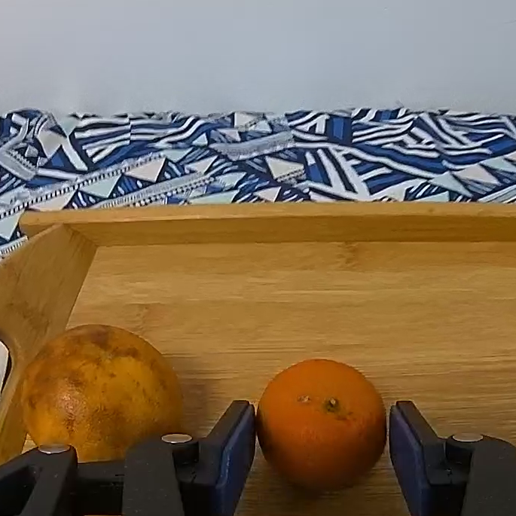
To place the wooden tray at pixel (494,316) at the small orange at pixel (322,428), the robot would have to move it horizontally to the left in the image.
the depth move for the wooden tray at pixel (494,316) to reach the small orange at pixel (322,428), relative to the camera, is closer
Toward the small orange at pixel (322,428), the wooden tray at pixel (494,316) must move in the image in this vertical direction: down.
